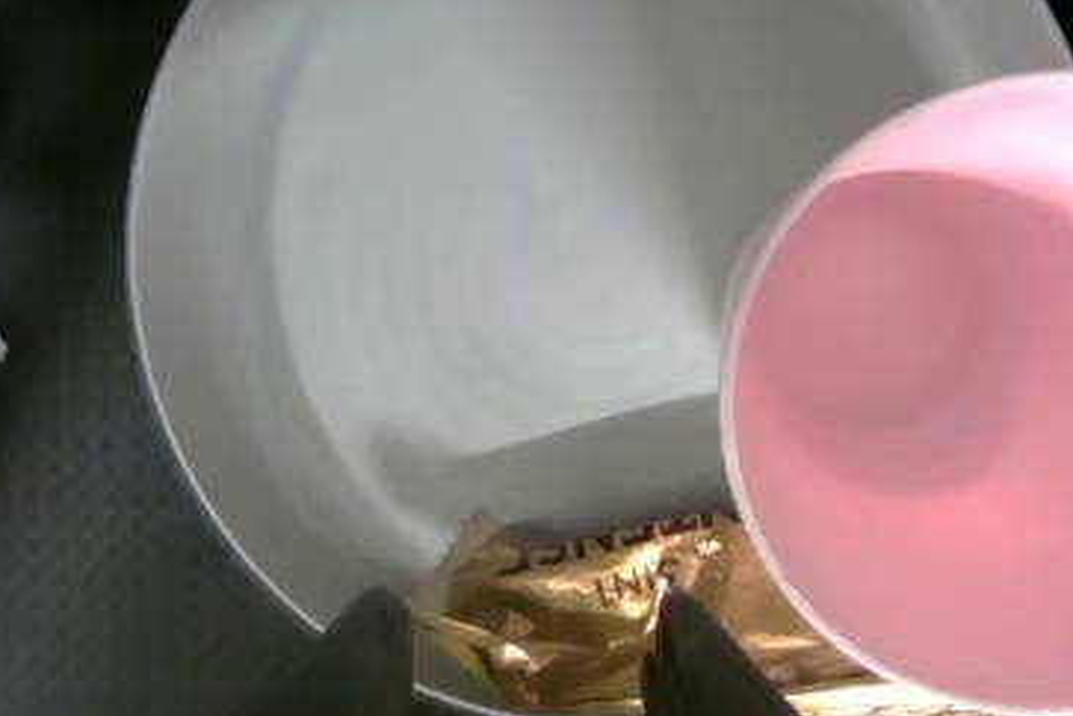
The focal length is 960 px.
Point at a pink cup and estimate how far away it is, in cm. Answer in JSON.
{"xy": [985, 554], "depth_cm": 14.8}
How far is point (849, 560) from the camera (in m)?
0.14
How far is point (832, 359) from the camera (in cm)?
19.1
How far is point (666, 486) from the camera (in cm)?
20.1
